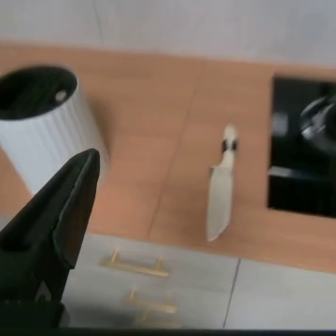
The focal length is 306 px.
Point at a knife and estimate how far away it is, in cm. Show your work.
Pixel: (220, 185)
Endpoints: (209, 182), (232, 184)
Size in the image = sqrt((232 - 209)^2 + (184 - 182)^2) = 23 px
Real size: about 4.1 cm
Distance from the camera = focal length * real size / size in the image = 306 * 4.1 / 23 = 54.5 cm
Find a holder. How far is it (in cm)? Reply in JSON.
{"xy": [45, 121], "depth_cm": 40.1}
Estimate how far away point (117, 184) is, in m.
0.558
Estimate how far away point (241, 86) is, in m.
0.743
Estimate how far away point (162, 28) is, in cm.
81.1
